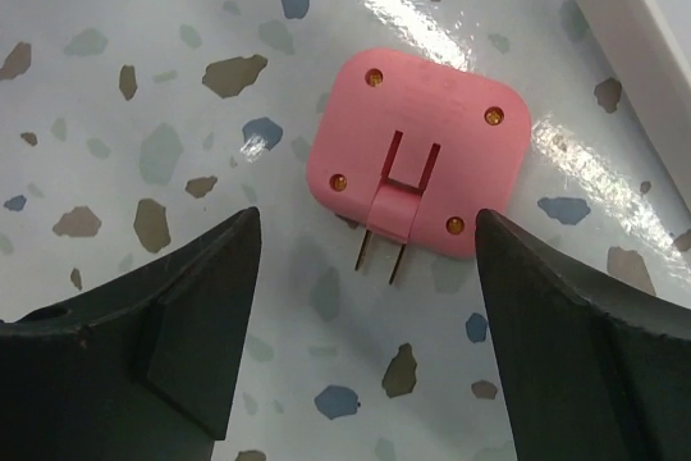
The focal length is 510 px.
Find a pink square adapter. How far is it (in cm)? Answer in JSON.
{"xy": [421, 144], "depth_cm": 15.7}
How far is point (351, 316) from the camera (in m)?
0.177
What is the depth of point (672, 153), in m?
0.138
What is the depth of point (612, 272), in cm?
16.0
